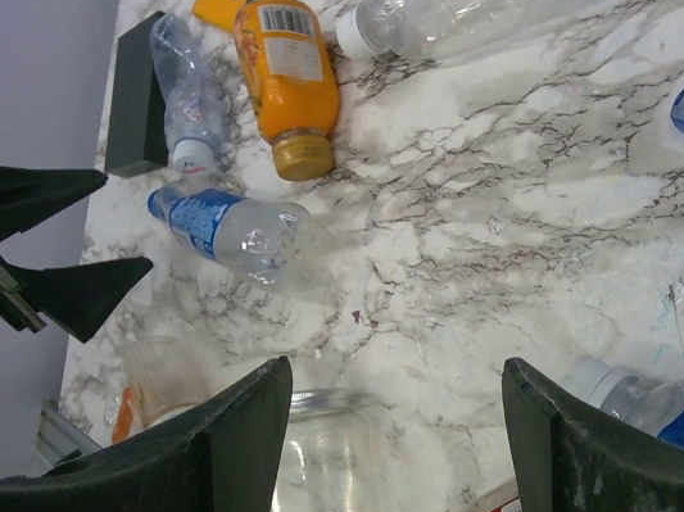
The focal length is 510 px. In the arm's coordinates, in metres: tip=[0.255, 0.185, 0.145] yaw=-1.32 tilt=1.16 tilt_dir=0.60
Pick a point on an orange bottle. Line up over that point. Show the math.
Orange bottle: pixel (275, 30)
Going straight down, the gripper lands at: (565, 375)
Error right in the image ≈ -0.158 m
Error up in the image ≈ 0.230 m
Image right, in the arm's axes = (cos(yaw), sin(yaw)) = (cos(-1.32), sin(-1.32)) = (0.248, -0.969)
Image up, in the arm's axes = (-sin(yaw), cos(yaw)) = (0.969, 0.248)
Move = error right × image right + error up × image up = -0.158 × (0.248, -0.969) + 0.230 × (0.969, 0.248) = (0.184, 0.210) m
New position = tip + move = (0.255, 0.185) + (0.184, 0.210) = (0.439, 0.395) m
Distance to move = √(0.184² + 0.210²) = 0.279 m
Lined up before the move (within 0.02 m)? 0.279 ≥ 0.02, so no
